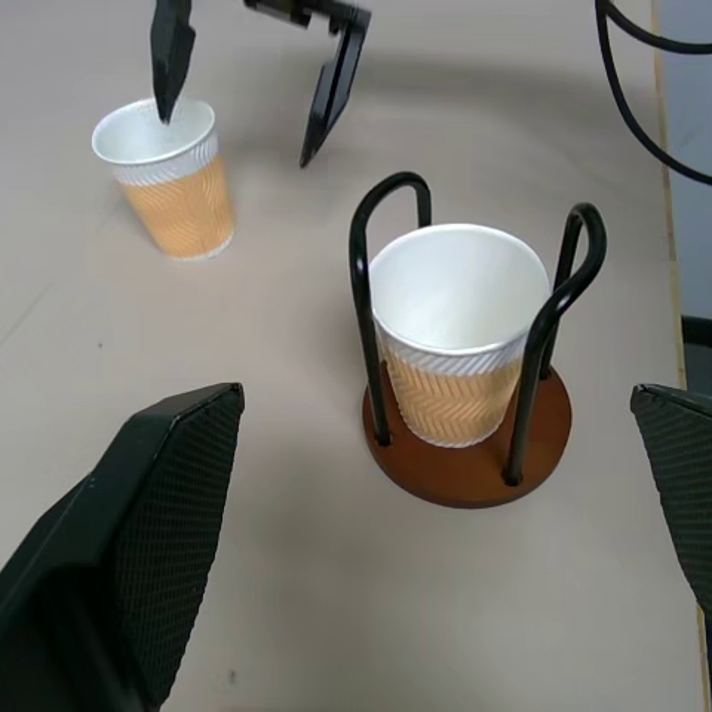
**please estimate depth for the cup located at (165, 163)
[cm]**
32.6 centimetres

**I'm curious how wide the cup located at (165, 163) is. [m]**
0.059 metres

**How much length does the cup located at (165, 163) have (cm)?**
9.8 centimetres

